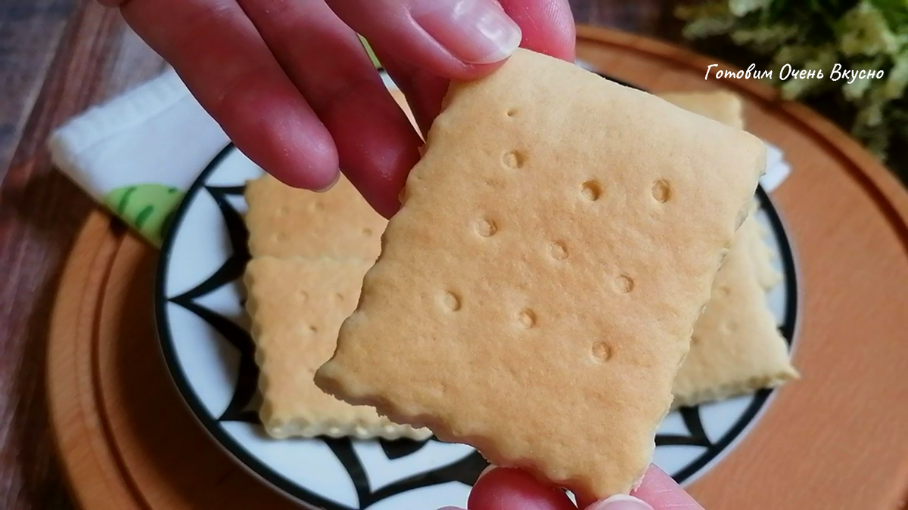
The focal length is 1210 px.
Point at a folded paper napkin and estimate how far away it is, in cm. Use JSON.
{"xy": [169, 149], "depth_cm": 39.8}
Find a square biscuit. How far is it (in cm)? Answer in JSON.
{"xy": [548, 271], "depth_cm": 25.2}
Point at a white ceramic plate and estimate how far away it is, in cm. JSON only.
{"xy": [360, 463], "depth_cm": 32.6}
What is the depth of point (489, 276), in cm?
25.3
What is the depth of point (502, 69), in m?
0.268
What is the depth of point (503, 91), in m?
0.265
